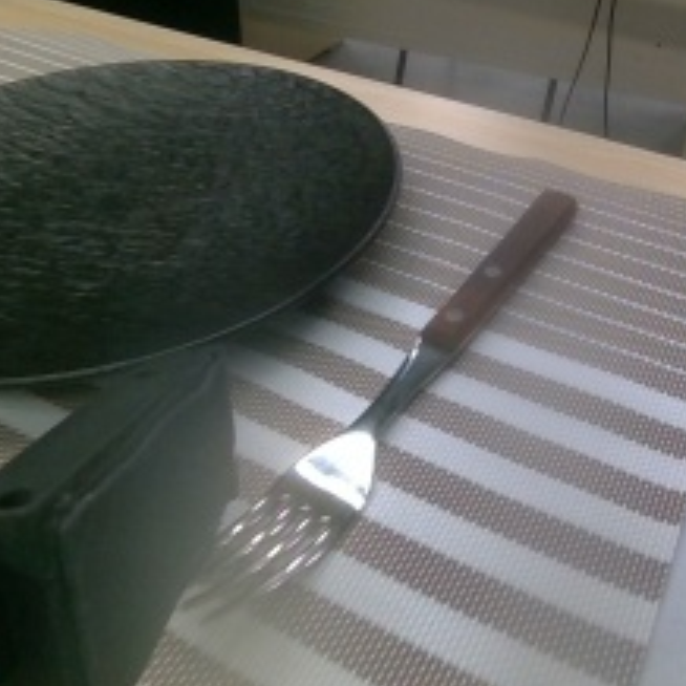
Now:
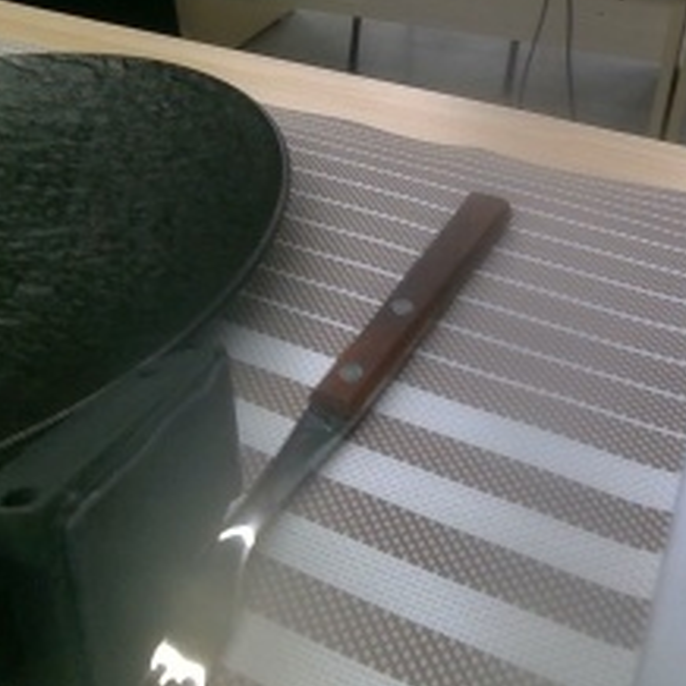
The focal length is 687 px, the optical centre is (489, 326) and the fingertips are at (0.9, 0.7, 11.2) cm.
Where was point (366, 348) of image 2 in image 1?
[465, 299]
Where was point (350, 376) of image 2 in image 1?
[454, 317]
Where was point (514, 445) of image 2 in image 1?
[582, 381]
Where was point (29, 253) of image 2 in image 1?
[186, 215]
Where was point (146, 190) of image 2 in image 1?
[277, 172]
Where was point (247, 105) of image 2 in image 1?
[360, 110]
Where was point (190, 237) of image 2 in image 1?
[318, 209]
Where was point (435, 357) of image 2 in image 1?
[516, 313]
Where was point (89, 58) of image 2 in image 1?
[225, 66]
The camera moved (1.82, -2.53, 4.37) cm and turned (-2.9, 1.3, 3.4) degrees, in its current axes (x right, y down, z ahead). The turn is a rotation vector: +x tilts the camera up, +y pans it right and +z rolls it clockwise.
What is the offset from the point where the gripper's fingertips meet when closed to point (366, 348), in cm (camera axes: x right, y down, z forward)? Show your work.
Same point in image 1: (465, 299)
Lens distortion: small
Corrected for the turn = (465, 299) rotated by (2.9, -1.3, -3.4) degrees = (447, 266)
Parallax in y = 266 - 348 = -82 px
Pixels from centre = 266 - 326 = -60 px
Depth = (focal length * move down - pixels from centre * move ahead) / parallax = (687 * (-2.53) - (-60) * 4.37) / (-82) = (-1738.11 - (-262.2)) / (-82) = -1475.91 / (-82) = 18.0 cm
Right of the camera = (x - centre x) * depth / focal length = (366 - 489) * 18.0 / 687 = -3.2 cm
Down from the camera = (y - centre y) * depth / focal length = (348 - 326) * 18.0 / 687 = 0.6 cm
From the fingertips = (right, down, depth) - fingertips = (-3.2, 0.6, 18.0) - (0.9, 0.7, 11.2) = (-4.1, -0.1, 6.8) cm
Is that point where the fingertips would close? no
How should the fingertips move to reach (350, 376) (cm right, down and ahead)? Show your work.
Same point in image 1: (454, 317)
Lens distortion: small
Corrected for the turn = (454, 317) rotated by (2.9, -1.3, -3.4) degrees = (437, 285)
Parallax in y = 285 - 376 = -91 px
Pixels from centre = 285 - 326 = -41 px
Depth = (focal length * move down - pixels from centre * move ahead) / parallax = (687 * (-2.53) - (-41) * 4.37) / (-91) = (-1738.11 - (-179.17)) / (-91) = -1558.94 / (-91) = 17.1 cm
Right of the camera = (x - centre x) * depth / focal length = (350 - 489) * 17.1 / 687 = -3.5 cm
Down from the camera = (y - centre y) * depth / focal length = (376 - 326) * 17.1 / 687 = 1.2 cm
From the fingertips = (right, down, depth) - fingertips = (-3.5, 1.2, 17.1) - (0.9, 0.7, 11.2) = (-4.4, 0.5, 5.9) cm
Is that point where the fingertips would close? no
